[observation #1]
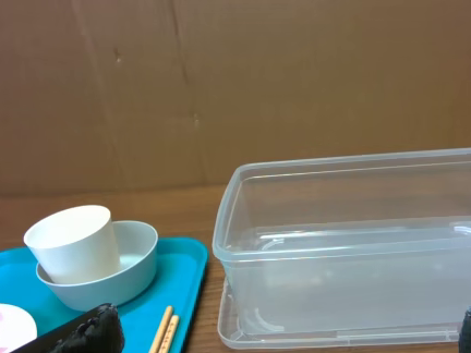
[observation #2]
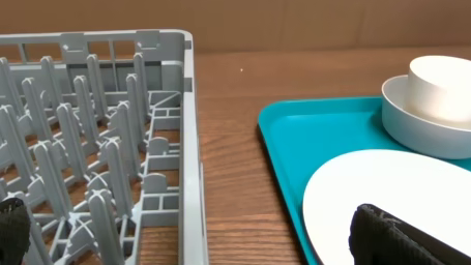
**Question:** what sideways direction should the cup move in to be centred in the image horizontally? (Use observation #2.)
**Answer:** Left.

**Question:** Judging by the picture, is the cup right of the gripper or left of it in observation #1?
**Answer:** Left.

